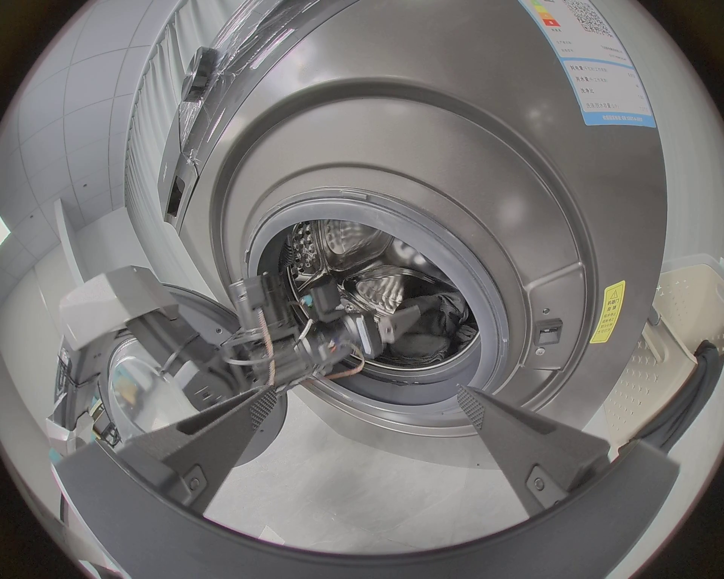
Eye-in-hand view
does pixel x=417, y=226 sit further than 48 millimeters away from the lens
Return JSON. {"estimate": true}
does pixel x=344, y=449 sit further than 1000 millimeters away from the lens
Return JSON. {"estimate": false}
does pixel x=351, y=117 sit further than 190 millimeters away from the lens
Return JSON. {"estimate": false}
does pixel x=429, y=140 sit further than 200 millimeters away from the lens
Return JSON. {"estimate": false}
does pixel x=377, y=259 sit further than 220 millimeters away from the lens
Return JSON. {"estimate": true}
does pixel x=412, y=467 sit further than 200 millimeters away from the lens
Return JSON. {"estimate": true}
